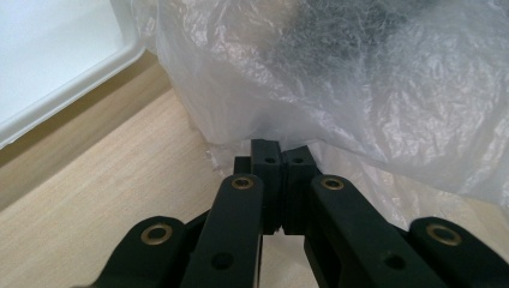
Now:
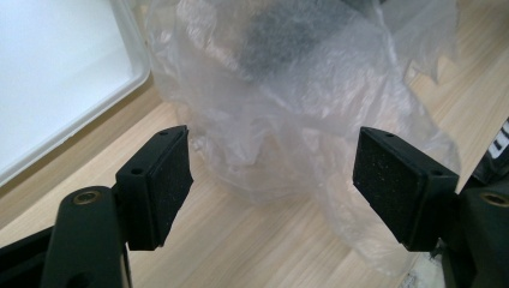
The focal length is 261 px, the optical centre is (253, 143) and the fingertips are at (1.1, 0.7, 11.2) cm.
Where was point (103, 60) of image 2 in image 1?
[82, 20]
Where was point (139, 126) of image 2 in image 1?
[130, 127]
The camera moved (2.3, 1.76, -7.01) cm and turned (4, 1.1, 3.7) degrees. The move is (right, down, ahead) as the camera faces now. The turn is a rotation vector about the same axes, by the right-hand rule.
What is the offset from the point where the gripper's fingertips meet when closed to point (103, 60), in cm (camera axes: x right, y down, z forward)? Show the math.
Match in image 1: (82, 20)
Lens distortion: small
Corrected for the turn = (82, 20) rotated by (-4, -1.1, -3.7) degrees = (73, 51)
Shift in x = 73 - 103 = -30 px
Pixels from centre = 73 - 253 = -180 px
Depth = (focal length · move right - pixels from centre · move ahead) / shift = (261 · 2.3 - (-180) · (-7.01)) / (-30) = (600.3 - 1261.8) / (-30) = -661.5 / (-30) = 22.1 cm
Right of the camera = (x - centre x) · depth / focal length = (103 - 253) · 22.1 / 261 = -12.7 cm
Down from the camera = (y - centre y) · depth / focal length = (60 - 143) · 22.1 / 261 = -7.0 cm
Offset = (right, down, depth) - fingertips = (-12.7, -7.0, 22.1) - (1.1, 0.7, 11.2) = (-13.8, -7.7, 10.9) cm
Between the fingers? no
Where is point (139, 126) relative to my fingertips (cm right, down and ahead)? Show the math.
Match in image 1: (130, 127)
Lens distortion: small
Corrected for the turn = (130, 127) rotated by (-4, -1.1, -3.7) degrees = (124, 153)
Shift in y = 153 - 126 = 27 px
Pixels from centre = 153 - 143 = 10 px
Depth = (focal length · move down - pixels from centre · move ahead) / shift = (261 · 1.76 - 10 · (-7.01)) / 27 = (459.36 - (-70.1)) / 27 = 529.46 / 27 = 19.6 cm
Right of the camera = (x - centre x) · depth / focal length = (139 - 253) · 19.6 / 261 = -8.6 cm
Down from the camera = (y - centre y) · depth / focal length = (126 - 143) · 19.6 / 261 = -1.3 cm
Offset = (right, down, depth) - fingertips = (-8.6, -1.3, 19.6) - (1.1, 0.7, 11.2) = (-9.7, -2.0, 8.4) cm
Between the fingers? no
